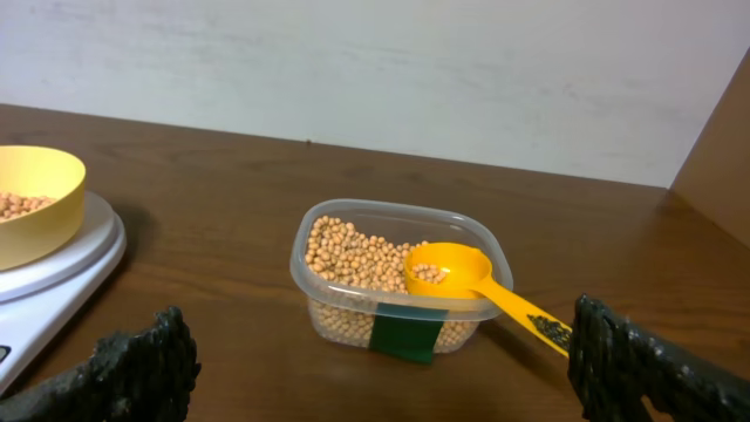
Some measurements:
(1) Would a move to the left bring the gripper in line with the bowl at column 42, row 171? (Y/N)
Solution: Y
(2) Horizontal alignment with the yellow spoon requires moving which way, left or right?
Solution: right
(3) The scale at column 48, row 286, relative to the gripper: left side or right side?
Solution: left
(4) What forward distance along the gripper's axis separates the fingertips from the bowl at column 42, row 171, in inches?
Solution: 8.6 in
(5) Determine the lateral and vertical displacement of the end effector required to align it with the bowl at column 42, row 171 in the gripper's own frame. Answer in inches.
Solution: left by 10.6 in, down by 1.1 in
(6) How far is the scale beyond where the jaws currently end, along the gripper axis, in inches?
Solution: 5.7 in
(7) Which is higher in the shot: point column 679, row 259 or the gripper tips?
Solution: point column 679, row 259
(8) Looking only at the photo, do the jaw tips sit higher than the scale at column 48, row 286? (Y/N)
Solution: N
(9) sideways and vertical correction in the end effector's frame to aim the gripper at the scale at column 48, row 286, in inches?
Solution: left by 9.0 in, down by 3.5 in
